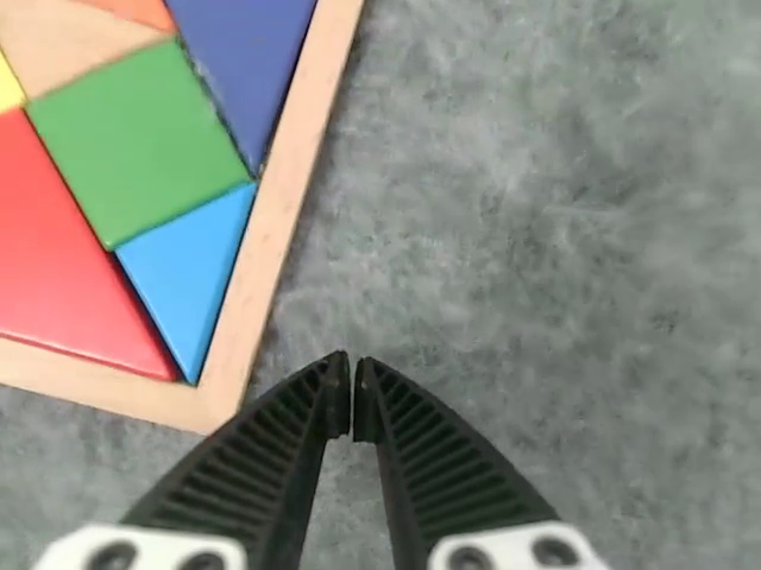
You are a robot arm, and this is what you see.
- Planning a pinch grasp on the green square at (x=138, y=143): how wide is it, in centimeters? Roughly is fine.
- 4 cm.
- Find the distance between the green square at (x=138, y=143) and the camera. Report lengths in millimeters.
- 122 mm.
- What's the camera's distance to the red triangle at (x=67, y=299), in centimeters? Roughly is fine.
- 12 cm.
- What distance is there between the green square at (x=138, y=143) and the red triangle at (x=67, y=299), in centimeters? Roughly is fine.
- 4 cm.
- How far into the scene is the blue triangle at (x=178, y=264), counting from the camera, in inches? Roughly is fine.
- 5 in.
